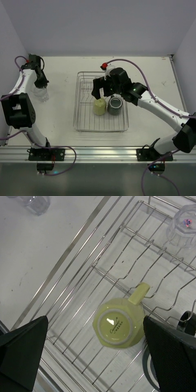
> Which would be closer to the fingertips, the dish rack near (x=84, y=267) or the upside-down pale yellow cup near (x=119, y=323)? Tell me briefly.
It's the upside-down pale yellow cup that's closer.
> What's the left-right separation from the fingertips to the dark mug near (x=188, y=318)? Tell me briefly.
It comes to 0.137 metres to the right.
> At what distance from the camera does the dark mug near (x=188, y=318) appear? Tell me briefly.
0.235 metres.
